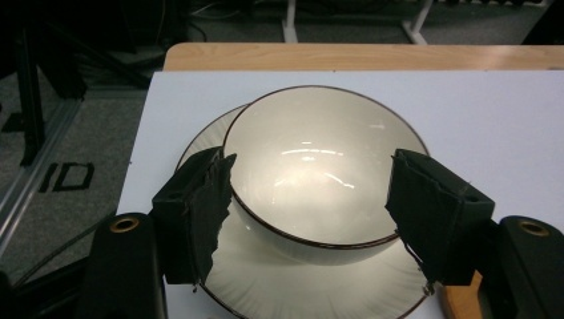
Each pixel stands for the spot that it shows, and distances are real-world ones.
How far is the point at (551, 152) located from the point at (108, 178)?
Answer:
1068 mm.
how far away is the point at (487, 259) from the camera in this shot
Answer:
68 mm.
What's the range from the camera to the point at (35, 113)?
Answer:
966 mm.
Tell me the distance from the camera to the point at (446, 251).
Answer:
72 mm.
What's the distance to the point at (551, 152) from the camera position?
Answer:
276 mm.
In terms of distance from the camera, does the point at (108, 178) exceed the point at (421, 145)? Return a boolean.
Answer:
True
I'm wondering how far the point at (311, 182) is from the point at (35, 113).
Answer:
1146 mm.
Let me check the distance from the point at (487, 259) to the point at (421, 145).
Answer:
110 mm.
